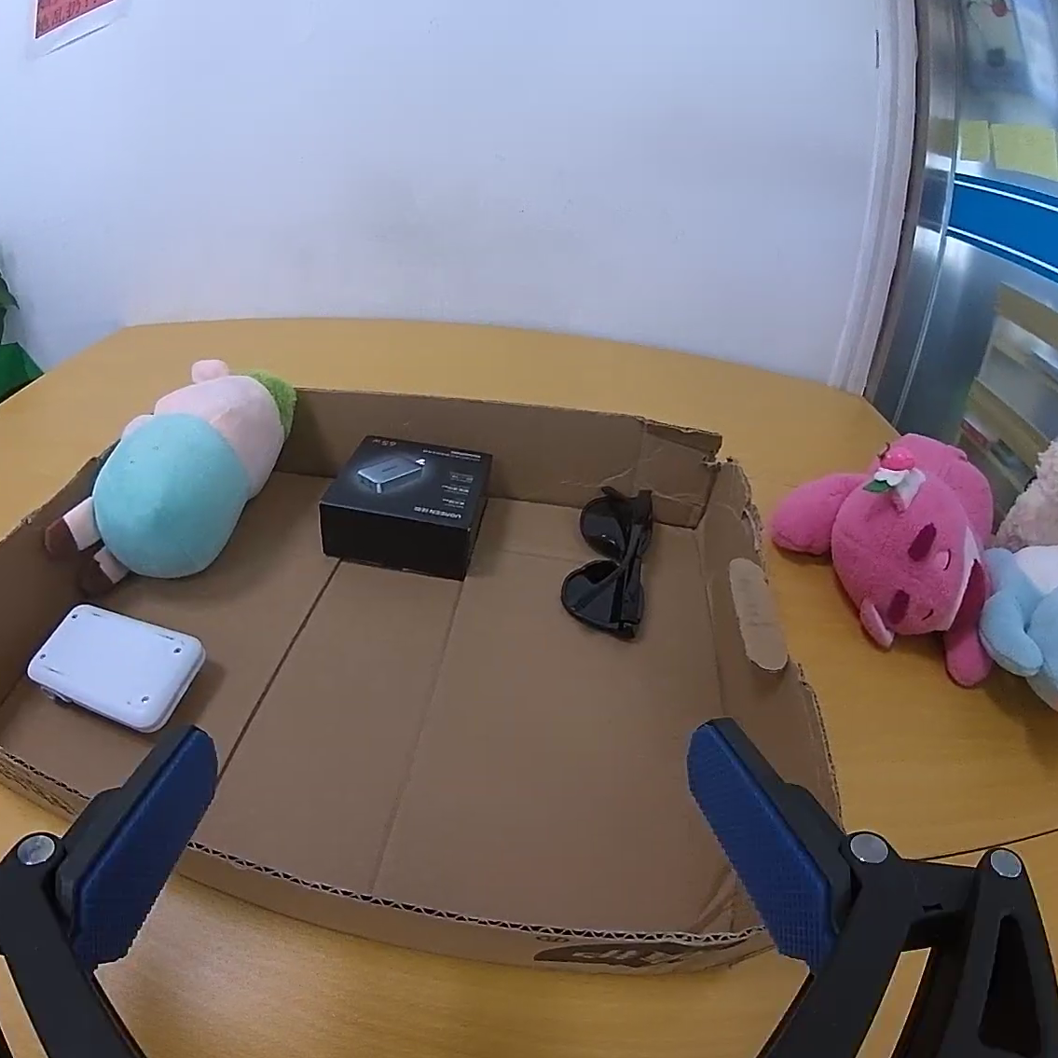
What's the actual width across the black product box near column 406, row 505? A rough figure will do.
10 centimeters.

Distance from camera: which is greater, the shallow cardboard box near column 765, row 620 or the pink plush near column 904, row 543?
The pink plush.

